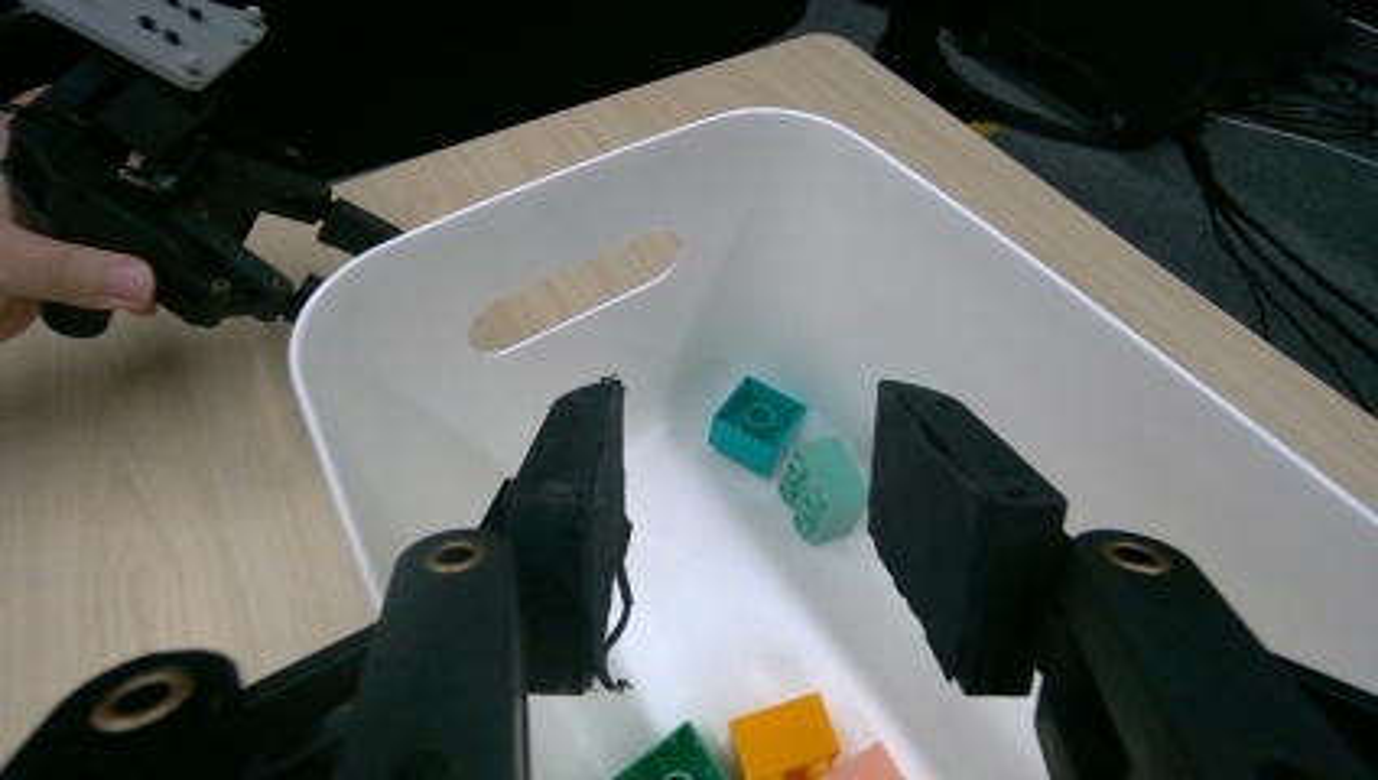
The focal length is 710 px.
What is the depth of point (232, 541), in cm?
29.8
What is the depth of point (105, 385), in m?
0.343
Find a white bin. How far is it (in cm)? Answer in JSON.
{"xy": [843, 284], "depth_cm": 26.1}
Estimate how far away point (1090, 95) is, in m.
1.505
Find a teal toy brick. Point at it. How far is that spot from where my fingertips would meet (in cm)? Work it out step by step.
Where the fingertips would meet: pixel (743, 430), depth ≈ 11.2 cm
Teal toy brick: pixel (758, 417), depth ≈ 31.4 cm
Ahead = object depth - fingertip depth = 31.4 - 11.2 = 20.2 cm
Right of the fingertips ≈ 2.3 cm
Down from the fingertips ≈ 0.6 cm
Straight-line distance = √(ahead² + right² + down²) = √(20.2² + 2.3² + 0.6²) = 20.3 cm
